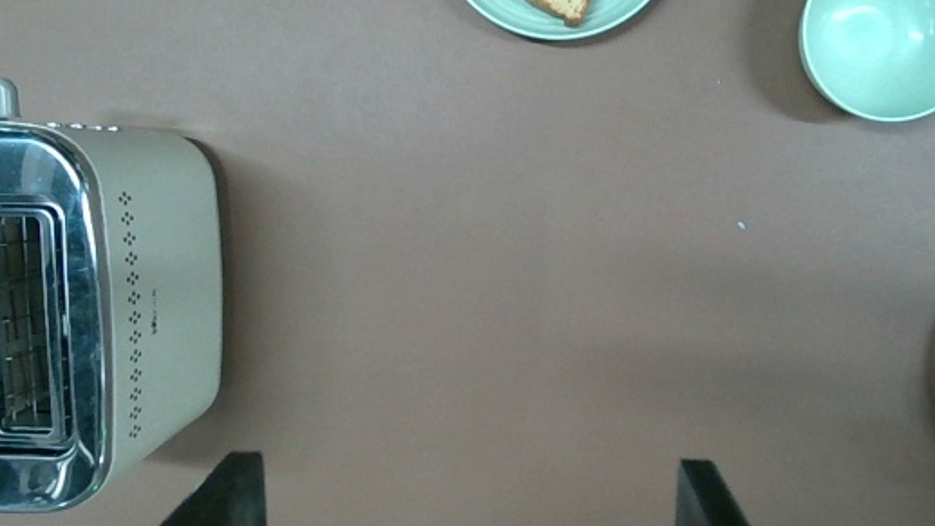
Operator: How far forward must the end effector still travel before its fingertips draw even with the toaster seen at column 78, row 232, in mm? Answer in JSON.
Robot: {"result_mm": 268}
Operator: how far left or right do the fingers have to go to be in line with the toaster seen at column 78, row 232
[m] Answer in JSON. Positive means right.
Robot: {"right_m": -0.259}
